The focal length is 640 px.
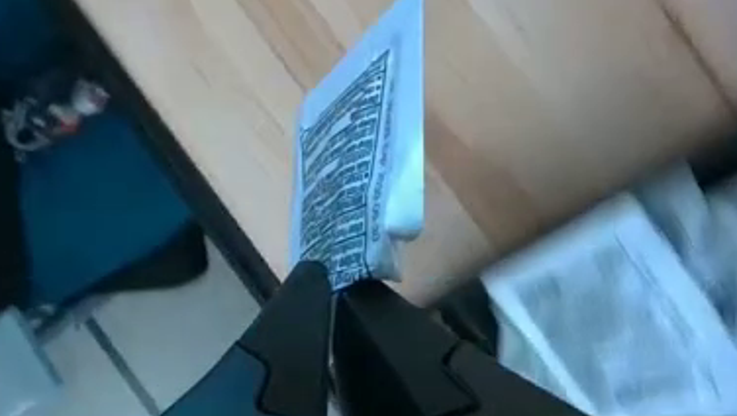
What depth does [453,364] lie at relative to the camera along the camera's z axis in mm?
73

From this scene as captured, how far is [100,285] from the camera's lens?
2.366ft

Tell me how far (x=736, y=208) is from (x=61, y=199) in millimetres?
647

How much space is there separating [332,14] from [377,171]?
133mm

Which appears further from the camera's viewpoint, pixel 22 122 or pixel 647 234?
pixel 22 122

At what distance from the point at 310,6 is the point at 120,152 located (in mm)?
508

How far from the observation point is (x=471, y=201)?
0.225 meters

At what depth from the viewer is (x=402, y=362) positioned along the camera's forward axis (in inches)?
2.89

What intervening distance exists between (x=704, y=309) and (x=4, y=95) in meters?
0.693

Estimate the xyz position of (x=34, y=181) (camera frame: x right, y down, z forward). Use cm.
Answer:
(-36.0, -2.8, 65.1)

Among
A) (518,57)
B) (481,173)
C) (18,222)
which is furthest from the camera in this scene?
(18,222)

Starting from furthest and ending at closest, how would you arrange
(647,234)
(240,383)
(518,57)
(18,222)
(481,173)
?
(18,222)
(481,173)
(518,57)
(647,234)
(240,383)

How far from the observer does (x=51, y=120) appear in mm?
654

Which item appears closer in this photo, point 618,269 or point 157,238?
point 618,269

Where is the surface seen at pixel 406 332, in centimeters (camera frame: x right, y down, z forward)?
(0.4, 1.5, 8.0)

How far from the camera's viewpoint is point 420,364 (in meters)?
0.073

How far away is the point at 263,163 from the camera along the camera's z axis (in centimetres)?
26.0

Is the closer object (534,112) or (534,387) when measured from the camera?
(534,387)

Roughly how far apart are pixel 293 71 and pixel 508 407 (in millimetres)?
190

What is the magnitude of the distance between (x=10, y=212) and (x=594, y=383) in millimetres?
636

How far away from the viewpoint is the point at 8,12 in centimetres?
62.5

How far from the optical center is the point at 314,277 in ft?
0.325

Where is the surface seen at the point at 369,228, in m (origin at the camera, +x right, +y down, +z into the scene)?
(0.000, 0.003, 0.099)
